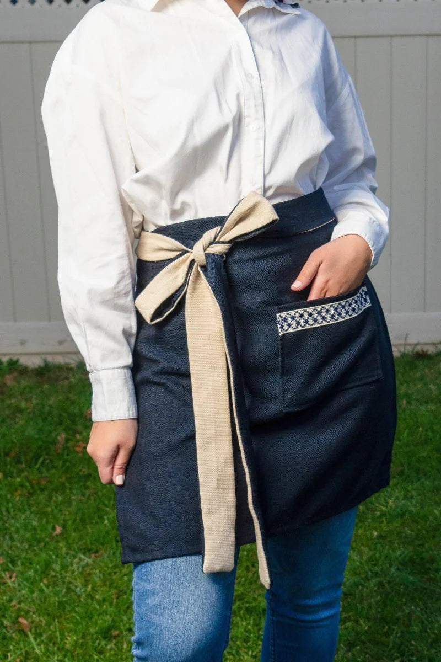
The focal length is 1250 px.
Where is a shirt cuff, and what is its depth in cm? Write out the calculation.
Pixel: (362, 229)
Edges: (335, 212), (383, 246)
Span in the image = sqrt((383 - 335)^2 + (246 - 212)^2) = 59 px
True span ≈ 9.8 cm
Depth = focal length * true span / span in the image = 1250 * 9.8 / 59 = 207.6 cm
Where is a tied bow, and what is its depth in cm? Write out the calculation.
Pixel: (207, 369)
Edges: (204, 234), (223, 568)
Span in the image = sqrt((223 - 204)^2 + (568 - 234)^2) = 335 px
True span ≈ 50.1 cm
Depth = focal length * true span / span in the image = 1250 * 50.1 / 335 = 186.9 cm
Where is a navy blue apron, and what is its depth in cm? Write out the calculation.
Pixel: (276, 394)
Edges: (192, 553), (334, 214)
Span in the image = sqrt((334 - 192)^2 + (553 - 214)^2) = 368 px
True span ≈ 56.7 cm
Depth = focal length * true span / span in the image = 1250 * 56.7 / 368 = 192.6 cm
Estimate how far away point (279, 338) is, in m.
1.904
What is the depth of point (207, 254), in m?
1.872
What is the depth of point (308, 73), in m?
1.991
